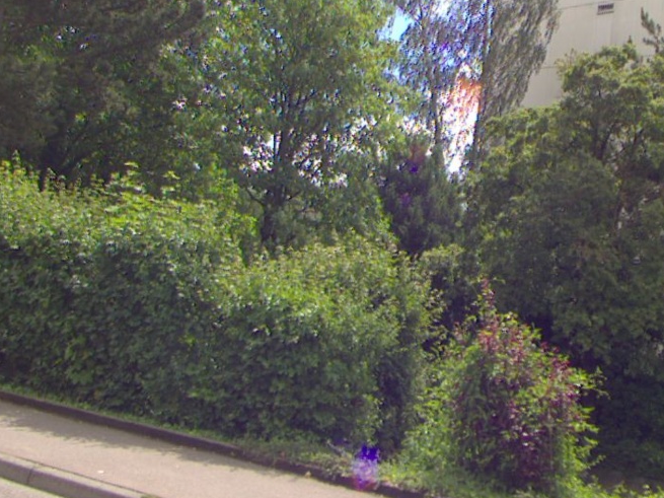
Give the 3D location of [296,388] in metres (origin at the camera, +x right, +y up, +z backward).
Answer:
(-0.30, -1.18, -8.70)

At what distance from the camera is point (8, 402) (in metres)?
9.82

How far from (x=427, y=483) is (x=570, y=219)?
1525 centimetres

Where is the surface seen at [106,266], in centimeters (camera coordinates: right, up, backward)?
(-216, -17, -978)

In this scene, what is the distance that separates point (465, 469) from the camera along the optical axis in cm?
801

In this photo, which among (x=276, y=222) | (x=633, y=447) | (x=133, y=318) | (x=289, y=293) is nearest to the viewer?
(x=289, y=293)

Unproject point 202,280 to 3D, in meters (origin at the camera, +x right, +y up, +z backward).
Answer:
(-1.18, -0.28, -9.23)

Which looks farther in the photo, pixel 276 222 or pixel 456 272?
pixel 456 272

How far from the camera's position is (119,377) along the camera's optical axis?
31.7 feet

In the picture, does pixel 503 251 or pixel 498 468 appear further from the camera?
pixel 503 251

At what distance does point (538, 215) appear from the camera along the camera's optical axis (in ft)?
70.8

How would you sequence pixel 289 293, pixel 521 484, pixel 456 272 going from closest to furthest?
pixel 521 484
pixel 289 293
pixel 456 272

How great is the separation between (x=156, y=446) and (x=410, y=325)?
3.34m

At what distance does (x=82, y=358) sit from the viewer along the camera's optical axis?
987 cm

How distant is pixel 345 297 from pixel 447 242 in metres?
21.6

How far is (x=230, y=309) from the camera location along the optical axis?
9137 mm

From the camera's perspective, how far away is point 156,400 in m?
9.22

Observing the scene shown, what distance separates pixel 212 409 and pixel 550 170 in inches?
733

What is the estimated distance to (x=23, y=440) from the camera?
7.78 m

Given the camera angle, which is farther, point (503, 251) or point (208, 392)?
point (503, 251)

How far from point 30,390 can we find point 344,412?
3412 millimetres

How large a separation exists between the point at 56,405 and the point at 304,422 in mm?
2451

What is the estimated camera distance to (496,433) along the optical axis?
25.6ft
